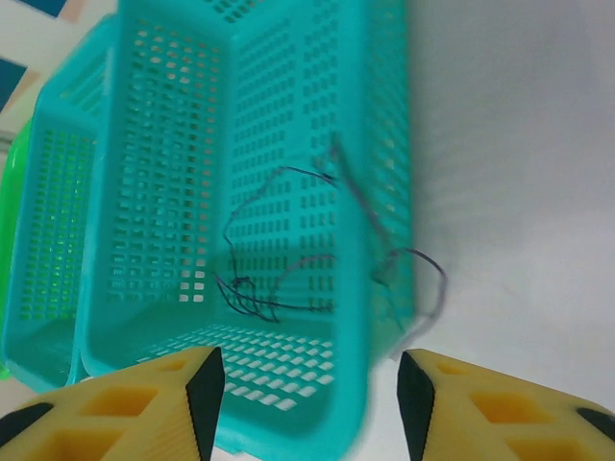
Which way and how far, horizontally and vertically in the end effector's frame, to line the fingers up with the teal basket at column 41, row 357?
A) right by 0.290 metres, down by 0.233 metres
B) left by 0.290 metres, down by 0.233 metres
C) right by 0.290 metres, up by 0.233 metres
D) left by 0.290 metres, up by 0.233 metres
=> B)
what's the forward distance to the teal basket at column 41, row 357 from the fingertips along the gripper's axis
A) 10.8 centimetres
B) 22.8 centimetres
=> B)
